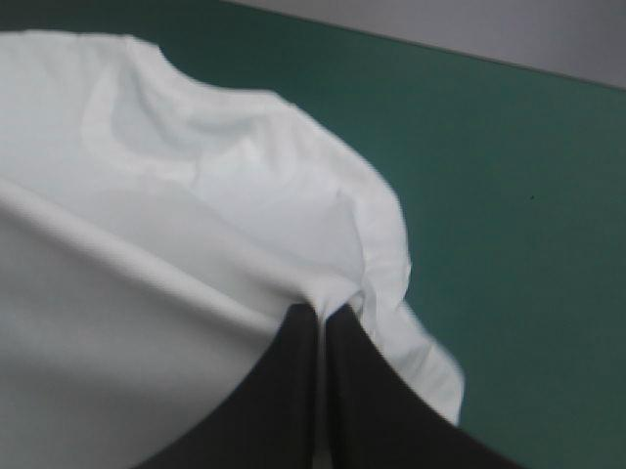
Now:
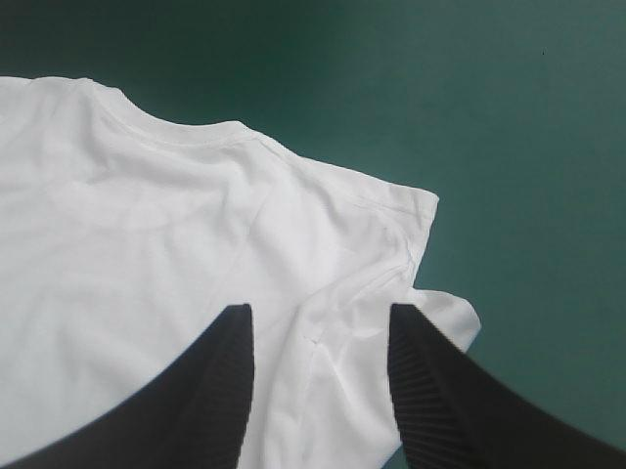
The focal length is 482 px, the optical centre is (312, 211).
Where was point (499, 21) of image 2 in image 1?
[478, 149]
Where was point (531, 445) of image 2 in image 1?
on the gripper
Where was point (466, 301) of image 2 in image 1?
out of view
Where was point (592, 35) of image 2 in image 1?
[589, 169]
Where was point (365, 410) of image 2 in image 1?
out of view
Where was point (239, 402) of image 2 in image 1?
on the gripper
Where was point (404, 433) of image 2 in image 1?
on the gripper
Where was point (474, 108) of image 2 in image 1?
[446, 274]
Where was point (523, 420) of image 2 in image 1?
on the gripper
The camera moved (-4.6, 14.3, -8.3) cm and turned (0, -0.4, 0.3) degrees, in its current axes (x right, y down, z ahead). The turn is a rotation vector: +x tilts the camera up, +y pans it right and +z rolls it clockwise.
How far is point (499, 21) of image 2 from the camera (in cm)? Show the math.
In image 1: (478, 149)
Lens distortion: small
Without the rotation = (478, 149) rotated by (0, 0.4, -0.3) degrees = (481, 148)
Parallax in y = 148 - 21 = 127 px
Pixels from centre = 148 - 211 = -63 px
Depth = (focal length × move down - pixels from centre × move ahead) / parallax = (482 × 14.3 - (-63) × (-8.3)) / 127 = (6892.6 - 522.9) / 127 = 6369.7 / 127 = 50.2 cm
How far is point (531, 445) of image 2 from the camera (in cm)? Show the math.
In image 1: it moves with the camera, so can't triangulate
Estimated depth ≈ 6.3 cm
